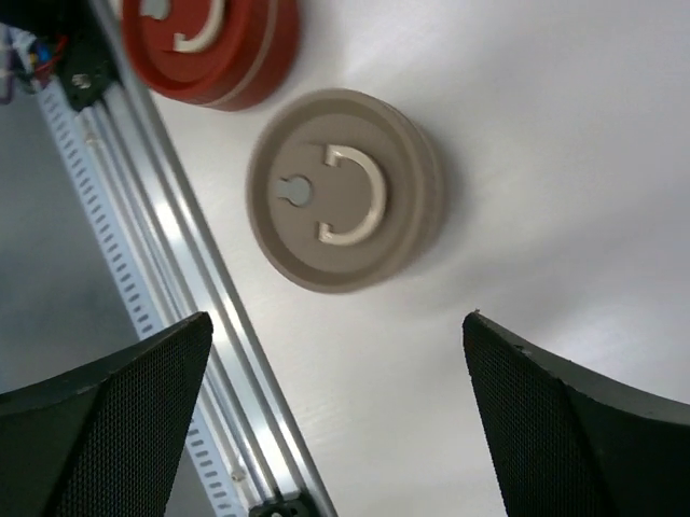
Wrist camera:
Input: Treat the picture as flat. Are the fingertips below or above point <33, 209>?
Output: below
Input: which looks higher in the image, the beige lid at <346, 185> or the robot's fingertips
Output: the beige lid at <346, 185>
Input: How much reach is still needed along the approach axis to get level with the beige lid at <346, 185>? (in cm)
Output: 10.2
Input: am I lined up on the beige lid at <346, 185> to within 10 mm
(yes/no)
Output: no
